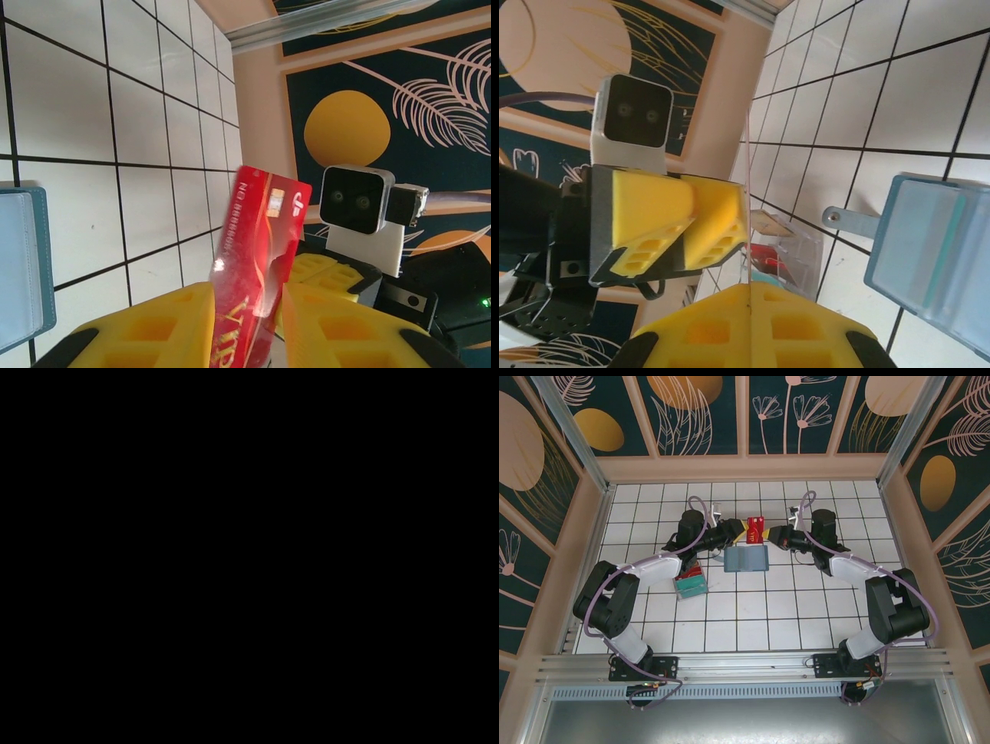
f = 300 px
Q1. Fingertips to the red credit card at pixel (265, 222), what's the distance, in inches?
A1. about 1.1 inches

